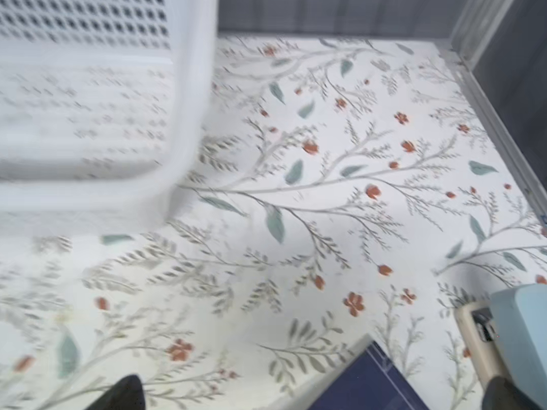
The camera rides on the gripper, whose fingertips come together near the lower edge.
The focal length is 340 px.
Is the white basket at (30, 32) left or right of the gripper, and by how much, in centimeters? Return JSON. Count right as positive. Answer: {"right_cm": -27.8}
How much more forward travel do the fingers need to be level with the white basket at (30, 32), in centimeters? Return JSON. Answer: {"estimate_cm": 29.4}
